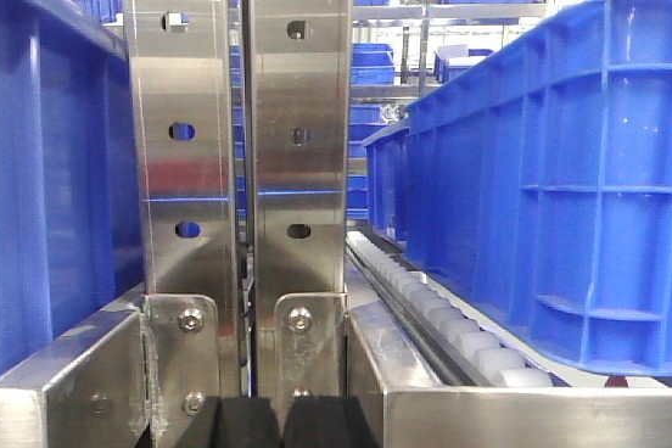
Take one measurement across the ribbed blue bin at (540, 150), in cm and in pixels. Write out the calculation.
Real size ≈ 15.0 cm
Endpoints: (540, 24), (540, 351)
Size in pixels = 351 - 24 = 327 px
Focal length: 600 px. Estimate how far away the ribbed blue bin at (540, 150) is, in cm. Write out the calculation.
Distance from the camera = focal length * real size / size in pixels = 600 * 15.0 / 327 = 27.5 cm
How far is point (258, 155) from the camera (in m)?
0.289
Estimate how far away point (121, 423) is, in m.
0.294
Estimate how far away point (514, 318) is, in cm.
30.7
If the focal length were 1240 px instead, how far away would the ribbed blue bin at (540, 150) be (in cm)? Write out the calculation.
Distance from the camera = focal length * real size / size in pixels = 1240 * 15.0 / 327 = 56.9 cm
